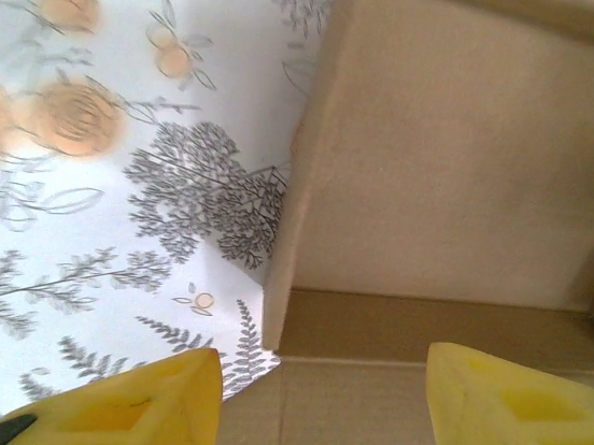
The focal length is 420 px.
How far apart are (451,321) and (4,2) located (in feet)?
0.739

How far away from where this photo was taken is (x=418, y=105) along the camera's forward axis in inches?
6.61

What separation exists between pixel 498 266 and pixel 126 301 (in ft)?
0.592

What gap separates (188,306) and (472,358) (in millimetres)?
137

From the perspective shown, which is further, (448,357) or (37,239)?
(37,239)

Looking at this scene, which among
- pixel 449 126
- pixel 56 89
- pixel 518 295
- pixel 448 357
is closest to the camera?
pixel 448 357

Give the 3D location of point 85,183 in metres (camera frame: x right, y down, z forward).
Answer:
(-0.081, -0.015, 0.164)

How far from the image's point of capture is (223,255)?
0.191 meters

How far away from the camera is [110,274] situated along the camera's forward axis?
175mm

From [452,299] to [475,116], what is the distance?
99 mm

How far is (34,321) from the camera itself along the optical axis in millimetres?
168

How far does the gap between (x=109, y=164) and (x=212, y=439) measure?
116 millimetres

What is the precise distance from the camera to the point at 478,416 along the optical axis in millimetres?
65

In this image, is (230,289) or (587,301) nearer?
(230,289)

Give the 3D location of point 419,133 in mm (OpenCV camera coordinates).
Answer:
(52, -38, 174)

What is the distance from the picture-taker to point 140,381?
77mm

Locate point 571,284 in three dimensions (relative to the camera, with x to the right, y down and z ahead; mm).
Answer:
(152, 34, 224)

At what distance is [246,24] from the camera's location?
0.173 meters

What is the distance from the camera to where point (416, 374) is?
0.568ft

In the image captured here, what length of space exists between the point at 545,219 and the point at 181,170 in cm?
17.5

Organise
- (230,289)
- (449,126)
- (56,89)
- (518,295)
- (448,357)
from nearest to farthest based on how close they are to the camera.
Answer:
(448,357)
(56,89)
(449,126)
(230,289)
(518,295)

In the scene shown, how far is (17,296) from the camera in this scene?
0.164 metres

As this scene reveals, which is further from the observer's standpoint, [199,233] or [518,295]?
[518,295]
